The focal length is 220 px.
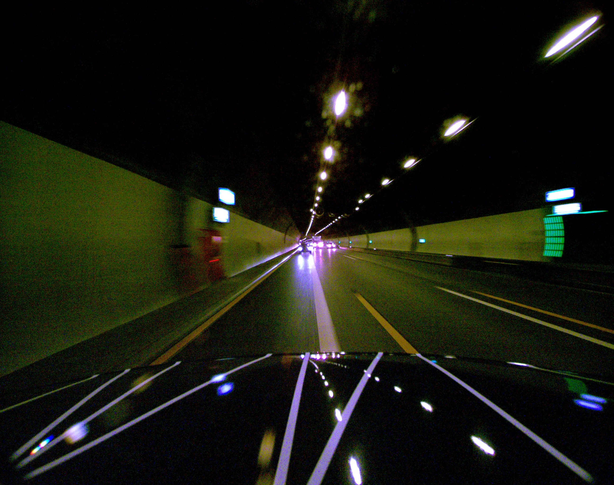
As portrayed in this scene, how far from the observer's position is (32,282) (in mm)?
2947

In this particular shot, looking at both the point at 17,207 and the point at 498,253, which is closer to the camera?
the point at 17,207

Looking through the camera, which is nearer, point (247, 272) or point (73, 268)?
point (73, 268)

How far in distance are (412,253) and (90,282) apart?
28202mm

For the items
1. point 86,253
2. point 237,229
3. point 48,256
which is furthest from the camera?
point 237,229

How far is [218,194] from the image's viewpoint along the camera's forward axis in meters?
8.04

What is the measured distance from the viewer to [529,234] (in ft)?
41.4

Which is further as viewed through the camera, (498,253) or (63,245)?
(498,253)

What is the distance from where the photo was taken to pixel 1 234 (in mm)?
2688

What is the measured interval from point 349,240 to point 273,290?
59.1 metres

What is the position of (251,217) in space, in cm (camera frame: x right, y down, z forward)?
(-357, -172, 1359)

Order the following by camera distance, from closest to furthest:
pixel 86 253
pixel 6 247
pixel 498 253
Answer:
pixel 6 247, pixel 86 253, pixel 498 253

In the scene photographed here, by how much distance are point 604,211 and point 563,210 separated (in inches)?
48.1

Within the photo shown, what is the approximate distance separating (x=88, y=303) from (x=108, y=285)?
1.48ft

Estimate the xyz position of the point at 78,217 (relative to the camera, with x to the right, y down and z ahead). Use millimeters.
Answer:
(-3792, -451, 3559)

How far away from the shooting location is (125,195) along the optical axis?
173 inches

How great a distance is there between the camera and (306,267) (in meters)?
14.2

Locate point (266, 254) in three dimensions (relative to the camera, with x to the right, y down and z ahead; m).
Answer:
(-3.61, 0.88, 18.84)

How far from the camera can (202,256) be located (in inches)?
301

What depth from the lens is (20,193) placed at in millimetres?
2827

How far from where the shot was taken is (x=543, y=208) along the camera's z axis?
1151 cm

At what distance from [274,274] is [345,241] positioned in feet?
203

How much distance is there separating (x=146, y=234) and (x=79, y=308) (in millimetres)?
2076
